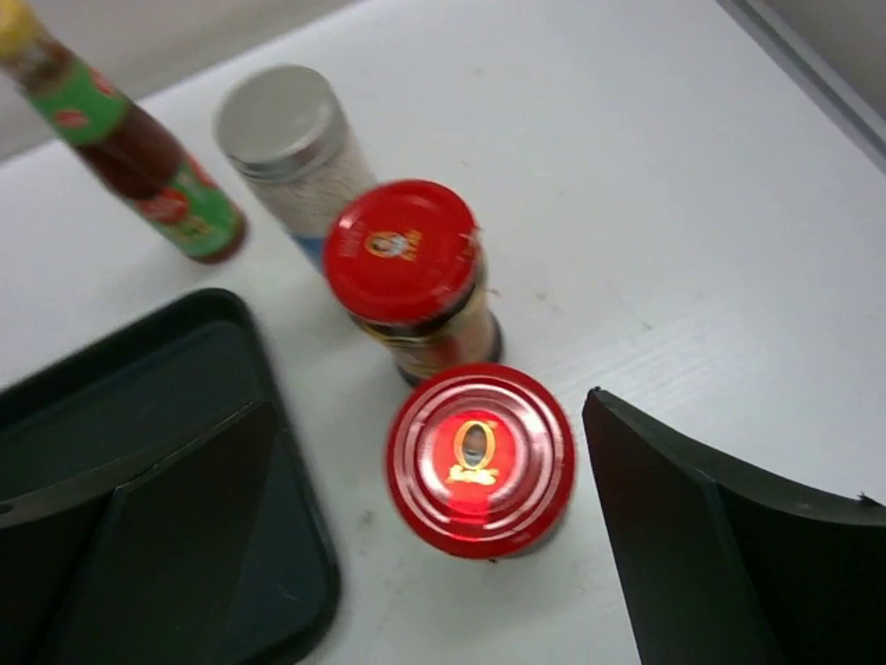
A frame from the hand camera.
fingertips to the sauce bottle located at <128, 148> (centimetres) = 26.5
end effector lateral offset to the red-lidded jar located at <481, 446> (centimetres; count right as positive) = 1.7
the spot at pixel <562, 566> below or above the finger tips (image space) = below
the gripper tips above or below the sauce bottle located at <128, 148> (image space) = below
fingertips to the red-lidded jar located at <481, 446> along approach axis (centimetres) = 0.9
